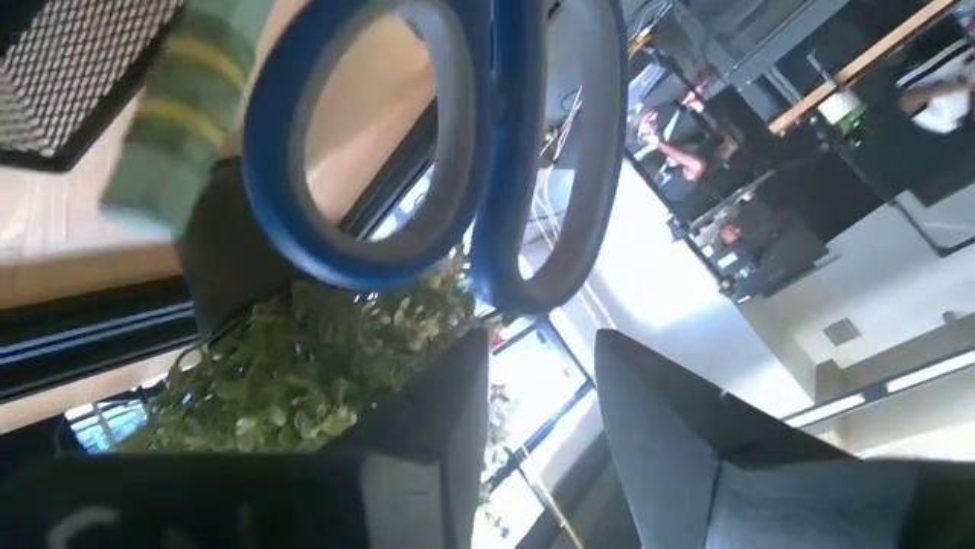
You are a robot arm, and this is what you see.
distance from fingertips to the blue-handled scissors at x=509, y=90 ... 56 mm
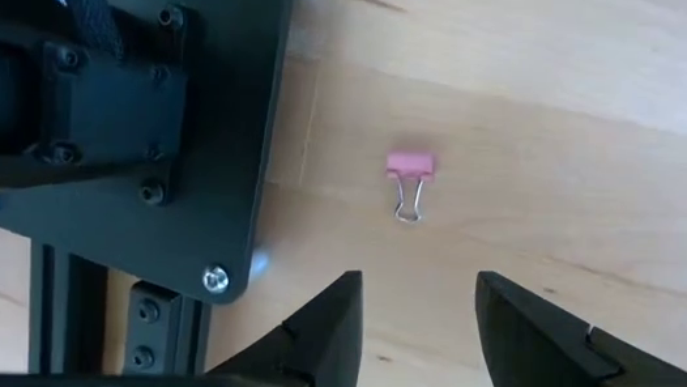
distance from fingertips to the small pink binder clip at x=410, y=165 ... 46 mm
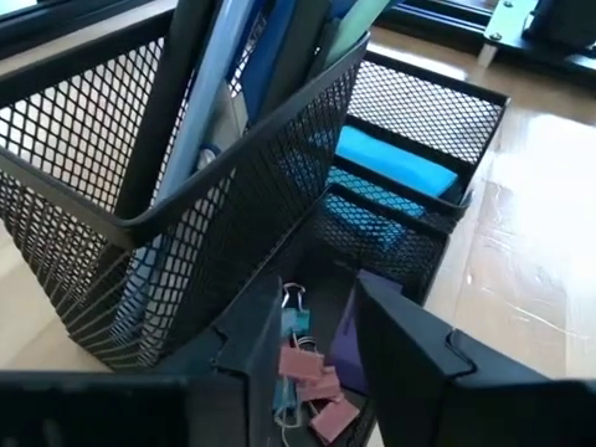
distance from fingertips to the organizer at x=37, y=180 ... 71 mm
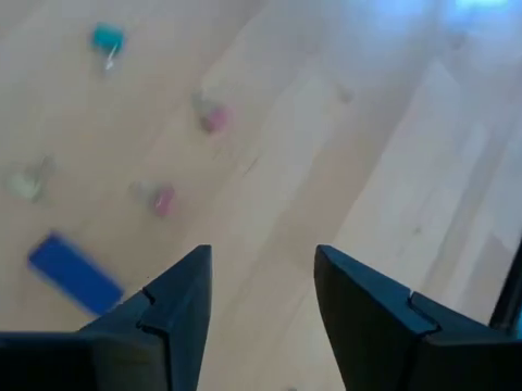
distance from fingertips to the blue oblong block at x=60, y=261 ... 116 mm
